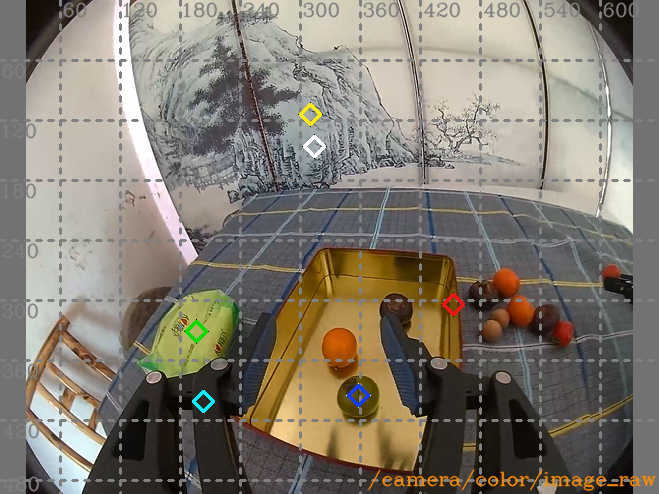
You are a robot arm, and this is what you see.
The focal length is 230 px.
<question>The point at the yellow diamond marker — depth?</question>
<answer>~61.2 cm</answer>
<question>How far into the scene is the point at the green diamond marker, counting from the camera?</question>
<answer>~22.8 cm</answer>
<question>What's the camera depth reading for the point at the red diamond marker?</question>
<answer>~21.8 cm</answer>
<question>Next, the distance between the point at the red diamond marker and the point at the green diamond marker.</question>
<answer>~28.5 cm</answer>
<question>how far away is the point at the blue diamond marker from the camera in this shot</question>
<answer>~16.2 cm</answer>
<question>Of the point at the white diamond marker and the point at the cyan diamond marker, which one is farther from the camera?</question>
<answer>the point at the white diamond marker</answer>
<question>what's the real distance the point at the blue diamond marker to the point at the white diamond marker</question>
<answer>~69.2 cm</answer>
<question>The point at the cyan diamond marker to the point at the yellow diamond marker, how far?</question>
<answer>~73.5 cm</answer>
